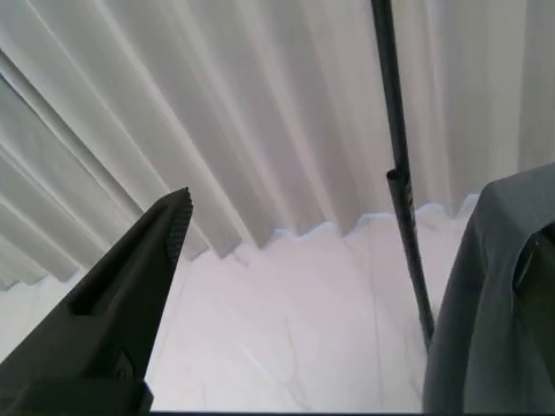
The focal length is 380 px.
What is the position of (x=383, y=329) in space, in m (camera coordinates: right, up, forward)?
(0.338, -0.390, 1.168)

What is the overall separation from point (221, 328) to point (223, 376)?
0.603ft

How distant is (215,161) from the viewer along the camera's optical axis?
1376mm

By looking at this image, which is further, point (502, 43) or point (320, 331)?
point (320, 331)

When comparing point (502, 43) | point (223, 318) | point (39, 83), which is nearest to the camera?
point (502, 43)

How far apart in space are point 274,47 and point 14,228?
143.9 centimetres

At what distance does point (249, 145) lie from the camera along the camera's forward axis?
1338mm

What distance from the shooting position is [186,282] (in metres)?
1.63

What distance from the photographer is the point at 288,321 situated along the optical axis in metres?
1.32

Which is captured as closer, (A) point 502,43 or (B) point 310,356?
(A) point 502,43

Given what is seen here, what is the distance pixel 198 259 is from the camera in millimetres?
1699

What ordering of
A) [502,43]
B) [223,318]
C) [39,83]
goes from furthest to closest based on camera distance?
[223,318] > [39,83] > [502,43]

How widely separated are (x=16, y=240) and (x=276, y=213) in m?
1.22

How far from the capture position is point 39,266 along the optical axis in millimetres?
1899

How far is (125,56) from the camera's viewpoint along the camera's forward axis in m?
1.14

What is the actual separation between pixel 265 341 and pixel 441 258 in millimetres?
677

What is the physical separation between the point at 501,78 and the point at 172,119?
3.368 feet

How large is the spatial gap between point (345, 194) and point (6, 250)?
64.18 inches

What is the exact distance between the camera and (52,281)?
196.2 cm

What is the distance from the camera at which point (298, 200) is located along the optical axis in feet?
4.90

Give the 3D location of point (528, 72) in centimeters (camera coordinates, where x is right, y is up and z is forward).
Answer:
(72.3, 39.2, 102.1)

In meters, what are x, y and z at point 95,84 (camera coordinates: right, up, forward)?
(-0.552, 0.376, 1.178)

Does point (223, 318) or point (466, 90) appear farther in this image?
point (223, 318)
